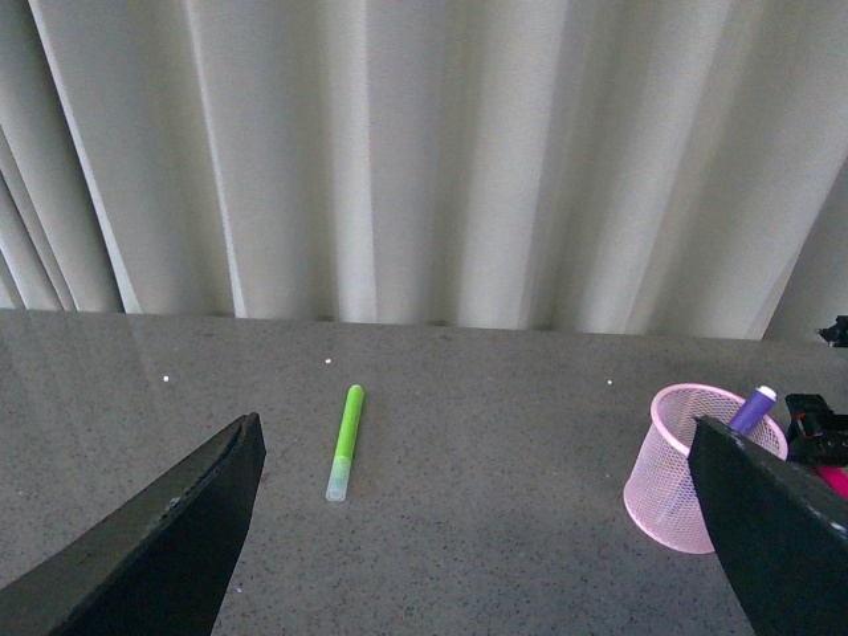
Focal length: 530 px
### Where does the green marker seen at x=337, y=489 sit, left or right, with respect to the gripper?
From the hand's current position, the green marker seen at x=337, y=489 is to the left.

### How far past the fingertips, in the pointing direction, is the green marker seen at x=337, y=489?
Depth-wise, along the approach, the green marker seen at x=337, y=489 lies in front of the fingers by 8.9 in.

